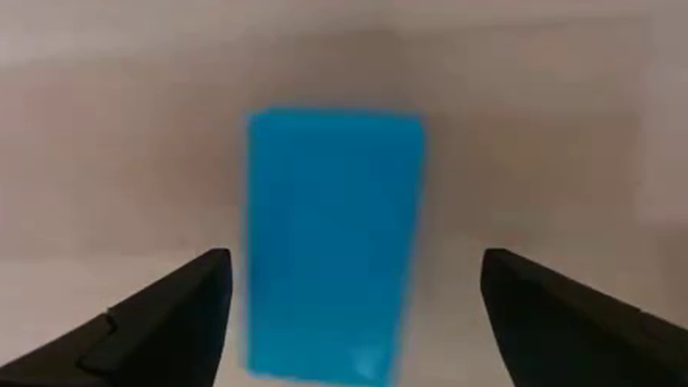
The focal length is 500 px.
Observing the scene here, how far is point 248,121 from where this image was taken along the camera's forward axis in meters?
0.12

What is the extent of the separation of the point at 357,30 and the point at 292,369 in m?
0.08

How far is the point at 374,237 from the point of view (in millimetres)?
107

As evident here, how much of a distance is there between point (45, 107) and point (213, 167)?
43 millimetres

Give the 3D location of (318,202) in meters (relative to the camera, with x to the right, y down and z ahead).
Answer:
(-0.005, 0.002, 0.105)

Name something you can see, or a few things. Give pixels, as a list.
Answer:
- light blue block (332, 268)

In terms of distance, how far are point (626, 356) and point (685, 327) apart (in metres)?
0.08

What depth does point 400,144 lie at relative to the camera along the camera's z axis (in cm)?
10.3

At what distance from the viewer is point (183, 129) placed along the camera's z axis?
118 mm

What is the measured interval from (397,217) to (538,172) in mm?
37

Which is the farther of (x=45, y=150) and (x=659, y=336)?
(x=45, y=150)

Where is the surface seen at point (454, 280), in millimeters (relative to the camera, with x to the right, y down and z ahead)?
(27, 22, 128)

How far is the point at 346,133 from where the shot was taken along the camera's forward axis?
102mm

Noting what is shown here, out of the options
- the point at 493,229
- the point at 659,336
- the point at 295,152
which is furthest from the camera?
the point at 493,229

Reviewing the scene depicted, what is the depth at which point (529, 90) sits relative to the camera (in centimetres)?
11.2

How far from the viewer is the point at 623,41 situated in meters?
0.11

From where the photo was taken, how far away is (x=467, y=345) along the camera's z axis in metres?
0.13

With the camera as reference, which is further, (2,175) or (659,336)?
(2,175)
